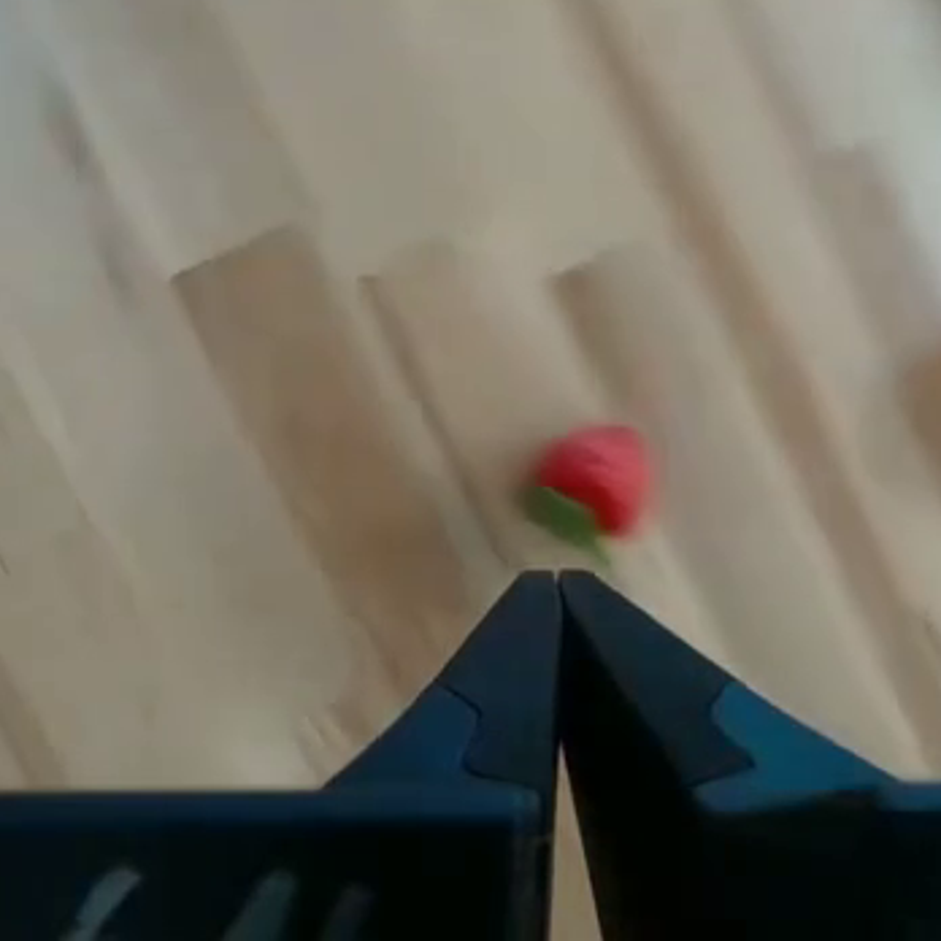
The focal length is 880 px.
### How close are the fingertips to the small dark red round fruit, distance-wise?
0.131 m

